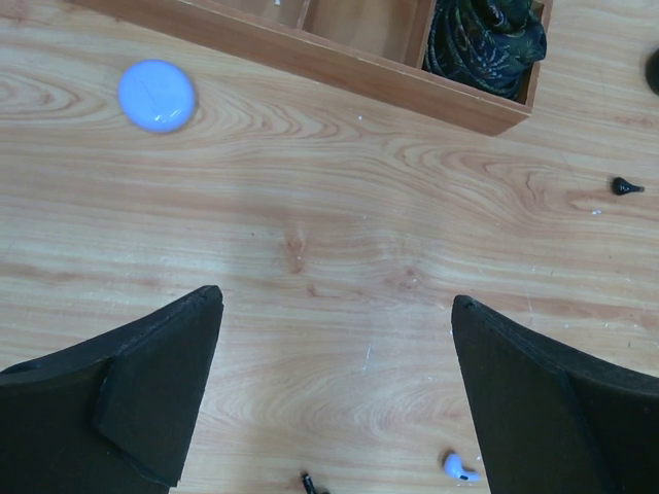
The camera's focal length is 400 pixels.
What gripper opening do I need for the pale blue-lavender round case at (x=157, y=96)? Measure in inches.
Roughly 2.0 inches

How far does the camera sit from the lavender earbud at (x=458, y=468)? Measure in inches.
Roughly 11.9 inches

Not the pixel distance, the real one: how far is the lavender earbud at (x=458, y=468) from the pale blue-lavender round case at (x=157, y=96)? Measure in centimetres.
Roughly 34.6 centimetres

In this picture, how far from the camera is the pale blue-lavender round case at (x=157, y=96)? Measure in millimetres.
Roughly 270 millimetres

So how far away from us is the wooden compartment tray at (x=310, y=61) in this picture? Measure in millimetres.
Roughly 284 millimetres

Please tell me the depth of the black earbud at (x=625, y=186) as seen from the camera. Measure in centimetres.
Roughly 34.2 centimetres

